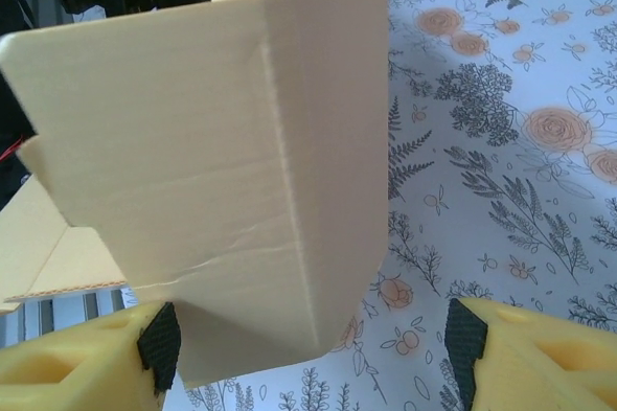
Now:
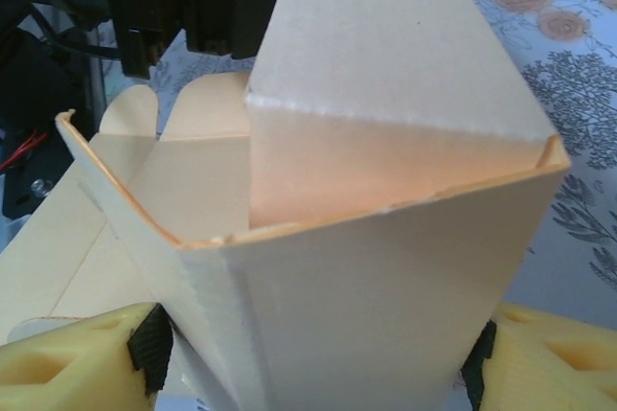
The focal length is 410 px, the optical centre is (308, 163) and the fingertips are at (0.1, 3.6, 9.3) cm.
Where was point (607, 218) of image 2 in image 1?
[500, 179]
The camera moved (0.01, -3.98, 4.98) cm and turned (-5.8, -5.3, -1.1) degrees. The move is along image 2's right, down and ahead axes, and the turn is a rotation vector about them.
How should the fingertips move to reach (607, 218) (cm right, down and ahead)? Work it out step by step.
Match in image 1: (500, 179)
Lens distortion: small
Without the rotation = (500, 179) rotated by (5.8, 5.3, 1.1) degrees = (549, 141)
Disparity in y = 141 - 218 = -77 px
Pixels from centre = 141 - 163 = -22 px
Depth = (focal length * move down - pixels from centre * move ahead) / disparity = (410 * (-3.98) - (-22) * 4.98) / (-77) = (-1631.8 - (-109.56)) / (-77) = -1522.24 / (-77) = 19.8 cm
Right of the camera ~ 14.7 cm
Down from the camera ~ 2.6 cm
Offset = (right, down, depth) - fingertips = (14.7, 2.6, 19.8) - (0.1, 3.6, 9.3) = (14.6, -1.0, 10.5) cm
Between the fingers? no
